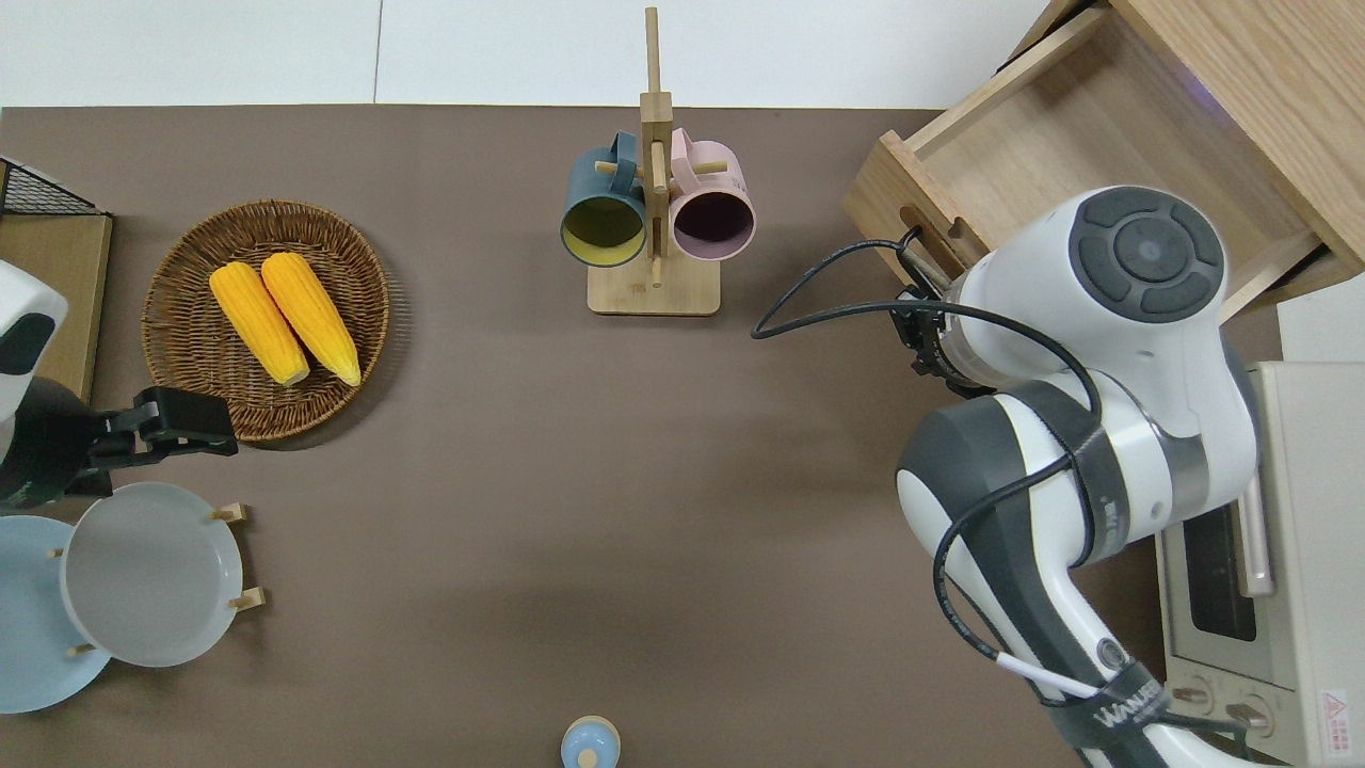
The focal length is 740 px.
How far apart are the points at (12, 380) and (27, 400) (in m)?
0.033
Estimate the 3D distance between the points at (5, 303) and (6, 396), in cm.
4.3
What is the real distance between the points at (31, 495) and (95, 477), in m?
0.139
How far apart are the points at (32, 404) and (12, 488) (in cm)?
4.2
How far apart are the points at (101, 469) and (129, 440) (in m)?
0.024
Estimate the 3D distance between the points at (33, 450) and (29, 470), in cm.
1.2
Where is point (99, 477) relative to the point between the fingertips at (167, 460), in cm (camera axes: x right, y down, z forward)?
-4.1, 1.1, -0.9
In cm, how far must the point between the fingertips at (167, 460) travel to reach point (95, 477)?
4.4
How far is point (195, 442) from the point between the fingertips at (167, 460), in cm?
7.2
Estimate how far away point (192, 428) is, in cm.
44.3
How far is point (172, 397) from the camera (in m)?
0.435
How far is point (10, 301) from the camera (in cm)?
34.0
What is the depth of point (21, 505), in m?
0.388
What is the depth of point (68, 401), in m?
0.399
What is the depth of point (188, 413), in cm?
44.7
